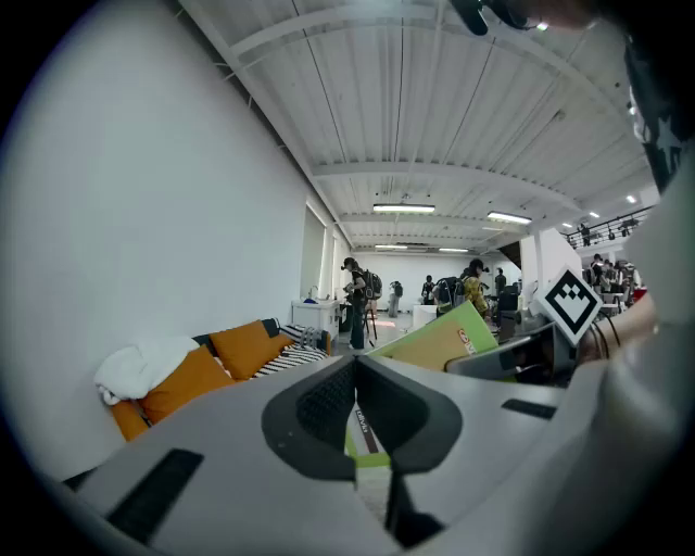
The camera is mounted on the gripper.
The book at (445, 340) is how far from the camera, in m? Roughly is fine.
0.17 metres

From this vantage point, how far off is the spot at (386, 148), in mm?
1836 millimetres

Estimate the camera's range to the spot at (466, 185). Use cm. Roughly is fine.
226 centimetres

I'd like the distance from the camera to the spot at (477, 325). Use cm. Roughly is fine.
17 centimetres

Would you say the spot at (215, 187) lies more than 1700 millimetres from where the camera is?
no

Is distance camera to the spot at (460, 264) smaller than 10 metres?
yes

